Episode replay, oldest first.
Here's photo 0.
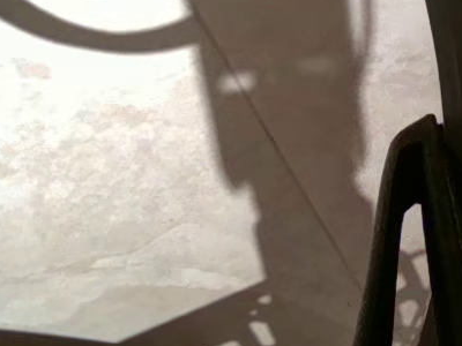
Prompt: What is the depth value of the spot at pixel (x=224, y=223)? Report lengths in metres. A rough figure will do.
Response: Roughly 0.66 m.

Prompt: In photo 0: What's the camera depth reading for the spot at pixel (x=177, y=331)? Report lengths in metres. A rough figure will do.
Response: Estimated at 0.72 m.

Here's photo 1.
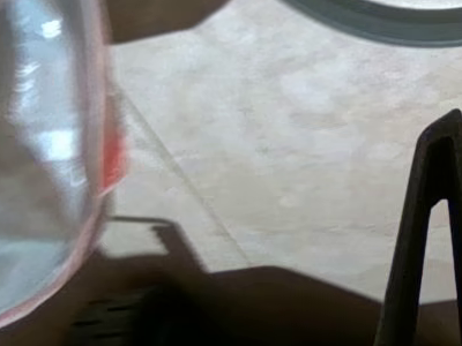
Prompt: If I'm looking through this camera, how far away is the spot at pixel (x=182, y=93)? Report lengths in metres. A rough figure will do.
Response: The depth is 0.51 m.

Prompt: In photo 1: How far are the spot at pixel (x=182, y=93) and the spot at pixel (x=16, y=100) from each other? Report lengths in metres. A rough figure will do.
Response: About 0.27 m.

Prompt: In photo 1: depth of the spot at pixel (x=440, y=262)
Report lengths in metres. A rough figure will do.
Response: Roughly 0.56 m from the viewpoint.

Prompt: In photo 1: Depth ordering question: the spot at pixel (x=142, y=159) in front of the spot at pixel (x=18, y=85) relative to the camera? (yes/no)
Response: No

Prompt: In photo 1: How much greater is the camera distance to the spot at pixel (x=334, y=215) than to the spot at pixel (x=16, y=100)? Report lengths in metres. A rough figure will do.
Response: About 0.31 m.

